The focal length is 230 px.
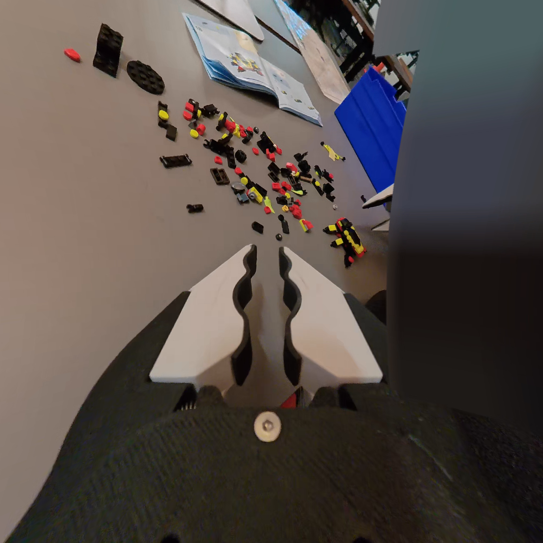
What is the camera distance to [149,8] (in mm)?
256

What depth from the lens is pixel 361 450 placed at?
47 millimetres

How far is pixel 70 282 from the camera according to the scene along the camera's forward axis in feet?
0.43

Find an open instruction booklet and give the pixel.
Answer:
(249, 67)

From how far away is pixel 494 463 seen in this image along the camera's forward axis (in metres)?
0.17

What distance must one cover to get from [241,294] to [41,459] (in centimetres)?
11.8

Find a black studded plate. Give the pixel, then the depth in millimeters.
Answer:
(108, 50), 192 millimeters

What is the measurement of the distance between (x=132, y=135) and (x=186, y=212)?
0.248ft

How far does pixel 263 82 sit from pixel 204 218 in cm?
25.6

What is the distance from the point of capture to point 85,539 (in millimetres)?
36

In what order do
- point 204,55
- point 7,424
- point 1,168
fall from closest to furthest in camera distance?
1. point 7,424
2. point 1,168
3. point 204,55

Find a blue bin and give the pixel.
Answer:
(373, 126)

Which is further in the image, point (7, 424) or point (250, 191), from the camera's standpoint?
point (250, 191)

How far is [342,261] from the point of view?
333 millimetres

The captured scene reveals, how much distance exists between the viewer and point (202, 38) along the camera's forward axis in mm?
289

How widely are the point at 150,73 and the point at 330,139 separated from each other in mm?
354

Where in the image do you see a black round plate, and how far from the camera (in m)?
(145, 76), 0.214 m

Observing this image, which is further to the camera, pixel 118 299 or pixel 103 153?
pixel 103 153

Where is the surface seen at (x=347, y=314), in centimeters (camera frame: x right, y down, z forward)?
(2.8, 1.6, 8.5)

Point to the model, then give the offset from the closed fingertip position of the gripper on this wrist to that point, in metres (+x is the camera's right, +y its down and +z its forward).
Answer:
(347, 239), offset (0.112, -0.033, 0.186)

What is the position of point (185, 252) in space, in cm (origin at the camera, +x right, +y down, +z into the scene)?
(-6.9, -1.5, 18.3)

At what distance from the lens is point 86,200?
15.1cm
